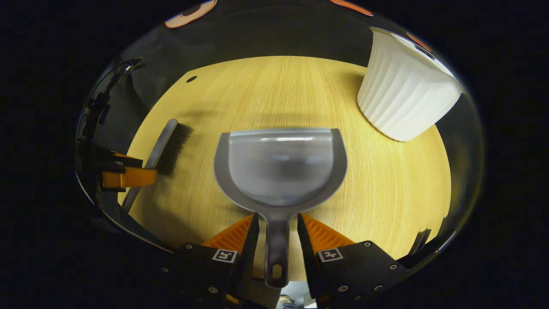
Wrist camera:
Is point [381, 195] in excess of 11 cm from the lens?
yes

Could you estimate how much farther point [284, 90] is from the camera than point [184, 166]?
5.5 cm

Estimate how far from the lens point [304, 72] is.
29.4 cm

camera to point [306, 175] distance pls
17.5 cm

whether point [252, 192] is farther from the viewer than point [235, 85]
no

